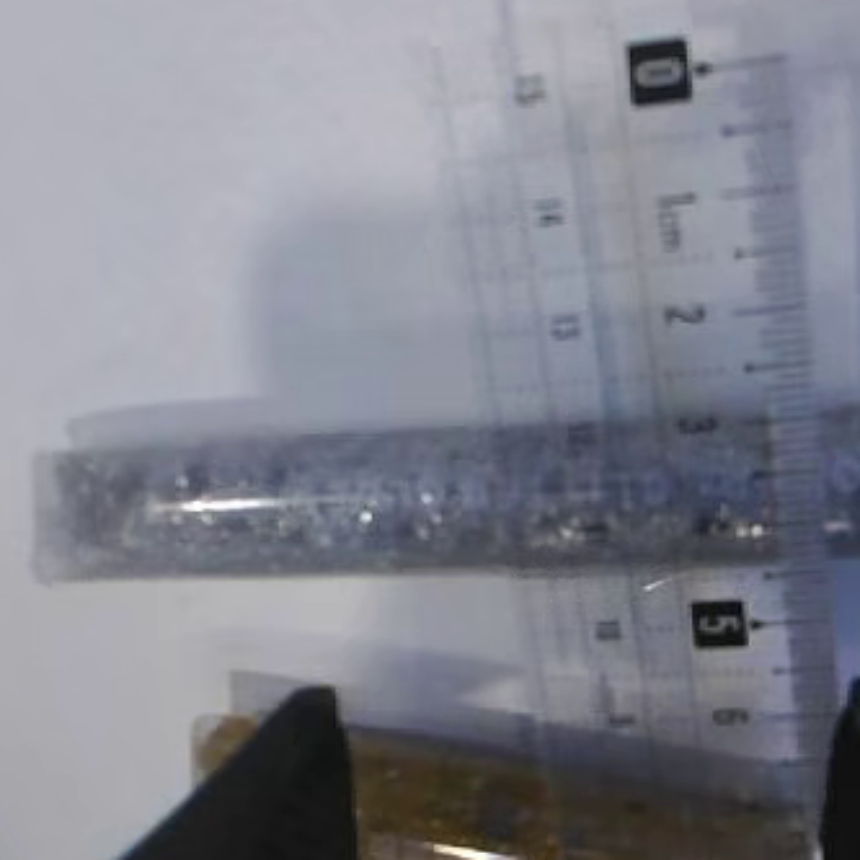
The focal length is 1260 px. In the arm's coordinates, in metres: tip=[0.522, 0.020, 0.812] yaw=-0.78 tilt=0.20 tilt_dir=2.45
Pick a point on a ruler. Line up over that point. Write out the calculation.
Ruler: at (732, 528)
Going straight down, the gripper lands at: (604, 637)
Error right in the image: about 0.013 m
Error up in the image: about 0.015 m
Image right, in the arm's axes = (cos(yaw), sin(yaw)) = (cos(-0.78), sin(-0.78)) = (0.711, -0.703)
Image up, in the arm's axes = (-sin(yaw), cos(yaw)) = (0.703, 0.711)
Move = error right * image right + error up * image up = 0.013 * (0.711, -0.703) + 0.015 * (0.703, 0.711) = (0.020, 0.002) m
New position = tip + move = (0.522, 0.020) + (0.020, 0.002) = (0.542, 0.022) m
Length of the move = sqrt(0.020^2 + 0.002^2) = 0.02010 m
Lined up to begin with (within 0.02 m)? 0.02010 >= 0.02, so no
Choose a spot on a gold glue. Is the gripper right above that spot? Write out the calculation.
Gold glue: at (564, 825)
Going straight down, the gripper lands at: (604, 637)
Error right in the image: about -0.004 m
Error up in the image: about -0.023 m
Image right, in the arm's axes = (cos(yaw), sin(yaw)) = (cos(-0.78), sin(-0.78)) = (0.711, -0.703)
Image up, in the arm's axes = (-sin(yaw), cos(yaw)) = (0.703, 0.711)
Move = error right * image right + error up * image up = -0.004 * (0.711, -0.703) + (-0.023) * (0.703, 0.711) = (-0.019, -0.014) m
New position = tip + move = (0.522, 0.020) + (-0.019, -0.014) = (0.503, 0.006) m
Length of the move = sqrt((-0.019)^2 + (-0.014)^2) = 0.024 m
Lined up (within 0.02 m)? 0.024 >= 0.02, so no
